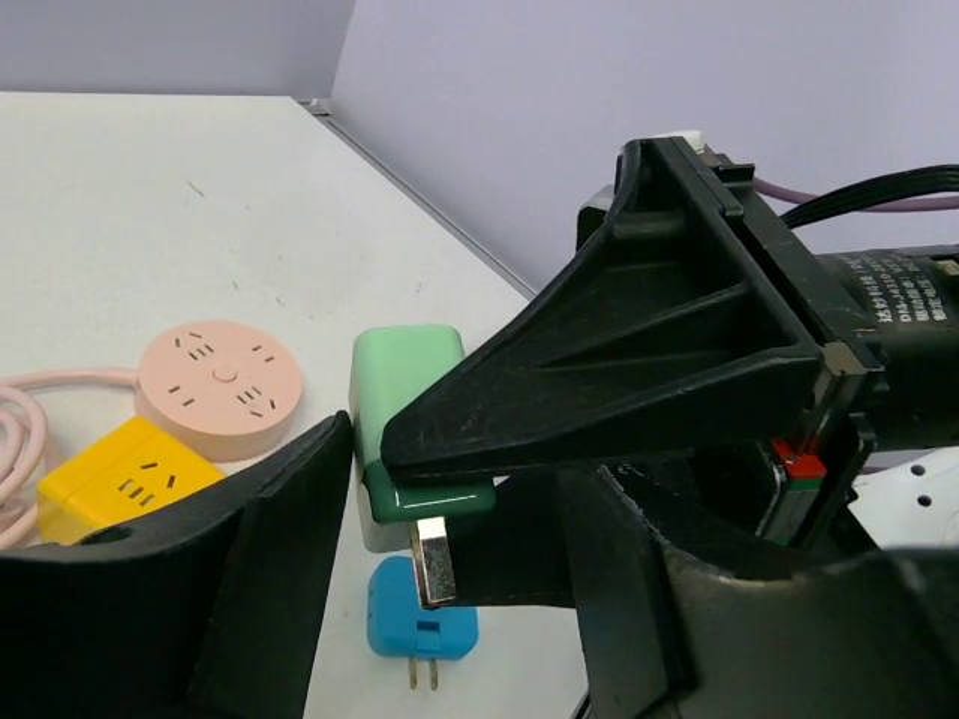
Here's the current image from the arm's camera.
Across the image, toward the plug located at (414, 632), which way does the pink round socket need to go? Left or right?
right

which way does the pink round socket move in the image to get to the plug, up or down?
down

